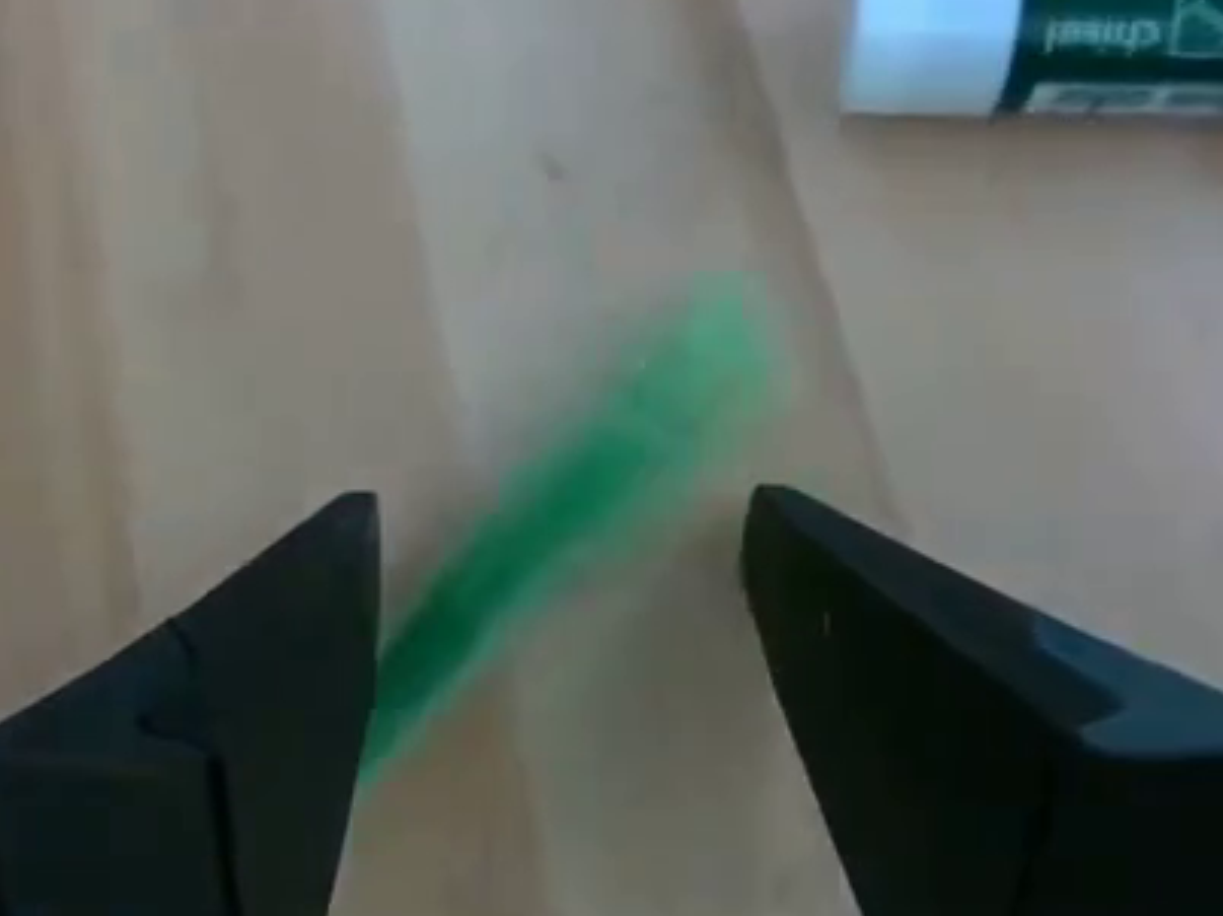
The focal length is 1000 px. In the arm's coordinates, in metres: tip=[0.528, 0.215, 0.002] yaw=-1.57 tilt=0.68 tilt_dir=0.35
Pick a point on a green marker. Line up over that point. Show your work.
Green marker: at (555, 509)
Where the gripper would land: (591, 540)
Offset right in the image: about -0.004 m
Offset up in the image: about 0.004 m
Image right, in the arm's axes = (cos(yaw), sin(yaw)) = (cos(-1.57), sin(-1.57)) = (0.001, -1.000)
Image up, in the arm's axes = (-sin(yaw), cos(yaw)) = (1.000, 0.001)
Move = offset right * image right + offset up * image up = -0.004 * (0.001, -1.000) + 0.004 * (1.000, 0.001) = (0.004, 0.004) m
Target = tip + move = (0.528, 0.215) + (0.004, 0.004) = (0.532, 0.219) m
Distance to move = sqrt(0.004^2 + 0.004^2) = 0.006 m
Lined up before the move (within 0.02 m)? 0.006 < 0.02, so yes
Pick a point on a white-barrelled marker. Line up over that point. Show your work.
White-barrelled marker: at (1169, 34)
Where the gripper would land: (591, 540)
Offset right in the image: about 0.061 m
Offset up in the image: about 0.046 m
Image right, in the arm's axes = (cos(yaw), sin(yaw)) = (cos(-1.57), sin(-1.57)) = (0.001, -1.000)
Image up, in the arm's axes = (-sin(yaw), cos(yaw)) = (1.000, 0.001)
Move = offset right * image right + offset up * image up = 0.061 * (0.001, -1.000) + 0.046 * (1.000, 0.001) = (0.046, -0.061) m
Target = tip + move = (0.528, 0.215) + (0.046, -0.061) = (0.574, 0.154) m
Distance to move = sqrt(0.046^2 + (-0.061)^2) = 0.076 m
Lined up before the move (within 0.02 m)? 0.076 >= 0.02, so no
